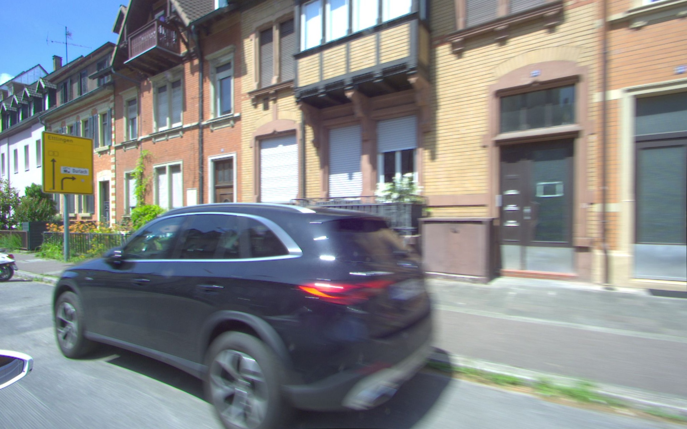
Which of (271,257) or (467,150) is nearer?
(271,257)

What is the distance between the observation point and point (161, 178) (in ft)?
48.8

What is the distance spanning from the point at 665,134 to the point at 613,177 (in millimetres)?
1007

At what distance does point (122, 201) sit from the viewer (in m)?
16.9

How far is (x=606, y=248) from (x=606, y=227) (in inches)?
14.7

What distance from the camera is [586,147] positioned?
6.53 meters

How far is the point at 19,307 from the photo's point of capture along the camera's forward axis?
6391 millimetres

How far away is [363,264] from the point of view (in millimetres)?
2617

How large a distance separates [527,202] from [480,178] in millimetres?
1045

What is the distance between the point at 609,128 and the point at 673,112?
0.94m

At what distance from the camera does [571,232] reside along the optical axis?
6873 millimetres

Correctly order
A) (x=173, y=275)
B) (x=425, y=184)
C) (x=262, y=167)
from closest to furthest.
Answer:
(x=173, y=275) → (x=425, y=184) → (x=262, y=167)

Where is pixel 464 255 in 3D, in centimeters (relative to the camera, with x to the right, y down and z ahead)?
(242, 65, 701)

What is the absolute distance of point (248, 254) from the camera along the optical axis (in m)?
2.68

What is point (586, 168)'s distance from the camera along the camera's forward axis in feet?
21.4

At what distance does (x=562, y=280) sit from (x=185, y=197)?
12.6m

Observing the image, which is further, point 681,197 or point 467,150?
point 467,150

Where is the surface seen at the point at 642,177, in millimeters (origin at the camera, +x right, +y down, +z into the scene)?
(5301, -737, 6239)

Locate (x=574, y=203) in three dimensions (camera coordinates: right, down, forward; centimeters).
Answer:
(447, -33, 682)

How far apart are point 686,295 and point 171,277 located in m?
7.50

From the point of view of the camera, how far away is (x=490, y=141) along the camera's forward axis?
7469 millimetres

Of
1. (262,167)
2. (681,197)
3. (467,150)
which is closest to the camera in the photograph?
(681,197)

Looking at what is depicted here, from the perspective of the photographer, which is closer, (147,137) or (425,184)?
(425,184)
